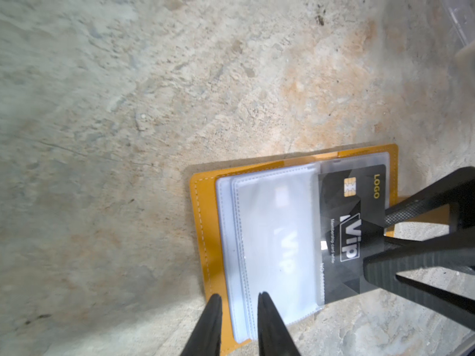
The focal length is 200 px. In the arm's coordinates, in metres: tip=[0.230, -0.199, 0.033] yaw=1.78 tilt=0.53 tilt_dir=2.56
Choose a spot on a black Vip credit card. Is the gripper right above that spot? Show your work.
Black Vip credit card: at (353, 190)
Spot straight below the gripper: (228, 278)
Error right in the picture ≈ 0.083 m
Error up in the picture ≈ 0.044 m
Picture right, in the arm's axes = (cos(yaw), sin(yaw)) = (cos(1.78), sin(1.78)) = (-0.208, 0.978)
Picture up, in the arm's axes = (-sin(yaw), cos(yaw)) = (-0.978, -0.208)
Move = error right × picture right + error up × picture up = 0.083 × (-0.208, 0.978) + 0.044 × (-0.978, -0.208) = (-0.060, 0.072) m
Goal = tip + move = (0.230, -0.199) + (-0.060, 0.072) = (0.170, -0.127) m
Distance to move = √((-0.060)² + 0.072²) = 0.094 m
Lined up (within 0.02 m)? 0.094 ≥ 0.02, so no
